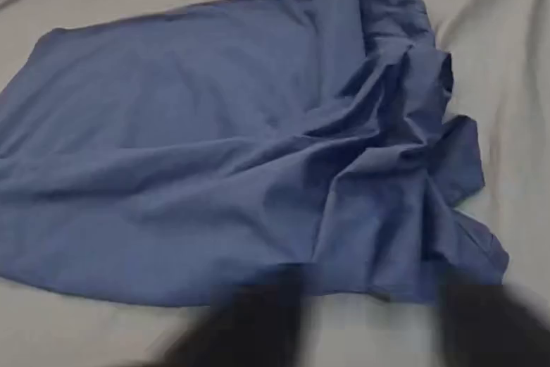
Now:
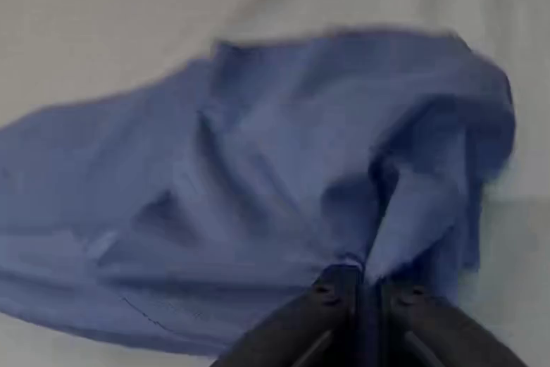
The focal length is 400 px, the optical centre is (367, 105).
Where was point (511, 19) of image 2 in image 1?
out of view
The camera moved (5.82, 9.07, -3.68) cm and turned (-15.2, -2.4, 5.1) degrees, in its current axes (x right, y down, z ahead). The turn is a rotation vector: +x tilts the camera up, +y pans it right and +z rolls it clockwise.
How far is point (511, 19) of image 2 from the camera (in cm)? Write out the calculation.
Match in image 1: out of view, so can't triangulate
Estimated depth: about 23.3 cm
